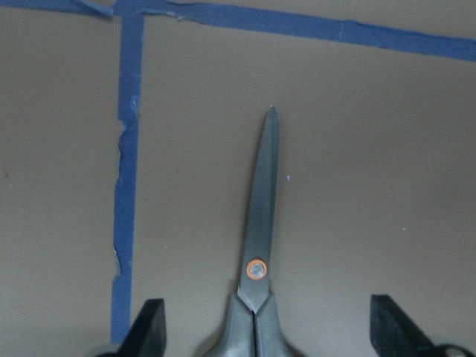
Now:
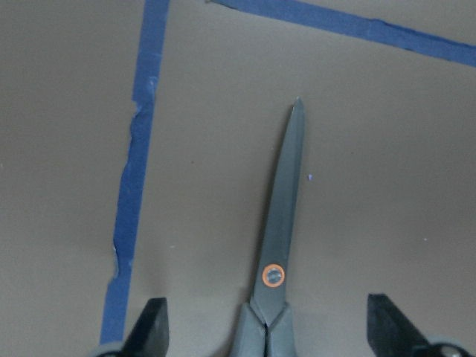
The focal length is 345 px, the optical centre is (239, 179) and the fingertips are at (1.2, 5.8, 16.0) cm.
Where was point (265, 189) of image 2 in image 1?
[246, 191]
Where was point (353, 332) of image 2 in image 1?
[338, 315]
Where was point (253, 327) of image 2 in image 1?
[241, 315]
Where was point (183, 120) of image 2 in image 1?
[166, 134]
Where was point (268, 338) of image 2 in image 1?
[255, 322]
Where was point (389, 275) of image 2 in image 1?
[370, 264]
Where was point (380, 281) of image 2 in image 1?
[362, 270]
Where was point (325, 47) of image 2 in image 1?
[298, 53]
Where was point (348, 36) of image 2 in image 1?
[321, 40]
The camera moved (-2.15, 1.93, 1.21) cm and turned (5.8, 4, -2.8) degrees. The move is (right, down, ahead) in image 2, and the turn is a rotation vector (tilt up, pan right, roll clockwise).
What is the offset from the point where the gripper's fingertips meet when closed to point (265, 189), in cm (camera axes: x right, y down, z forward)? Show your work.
In image 1: (246, 191)
Lens distortion: small
Without the rotation = (246, 191) rotated by (-5.8, -4, 2.8) degrees = (220, 226)
Disparity in x = 220 − 265 = -45 px
Pixels from centre = 220 − 239 = -19 px
Depth = (focal length × move right − pixels from centre × move ahead) / disparity = (345 × (-2.15) − (-19) × 1.21) / (-45) = (-741.75 − (-22.99)) / (-45) = -718.76 / (-45) = 16.0 cm
Right of the camera = (x − centre x) × depth / focal length = (265 − 239) × 16.0 / 345 = 1.2 cm
Down from the camera = (y − centre y) × depth / focal length = (189 − 179) × 16.0 / 345 = 0.5 cm
Offset = (right, down, depth) − fingertips = (1.2, 0.5, 16.0) − (1.2, 5.8, 16.0) = (0.0, -5.3, 0.0) cm
Is that point where the fingertips would close? no
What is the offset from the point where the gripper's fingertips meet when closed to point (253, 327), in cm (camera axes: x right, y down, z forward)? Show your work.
In image 1: (241, 315)
Lens distortion: small
Without the rotation = (241, 315) rotated by (-5.8, -4, 2.8) degrees = (209, 357)
Disparity in x = 209 − 253 = -44 px
Pixels from centre = 209 − 239 = -30 px
Depth = (focal length × move right − pixels from centre × move ahead) / disparity = (345 × (-2.15) − (-30) × 1.21) / (-44) = (-741.75 − (-36.3)) / (-44) = -705.45 / (-44) = 16.0 cm
Right of the camera = (x − centre x) × depth / focal length = (253 − 239) × 16.0 / 345 = 0.6 cm
Down from the camera = (y − centre y) × depth / focal length = (327 − 179) × 16.0 / 345 = 6.9 cm
Offset = (right, down, depth) − fingertips = (0.6, 6.9, 16.0) − (1.2, 5.8, 16.0) = (-0.6, 1.1, 0.0) cm
Is that point where the fingertips would close? maybe
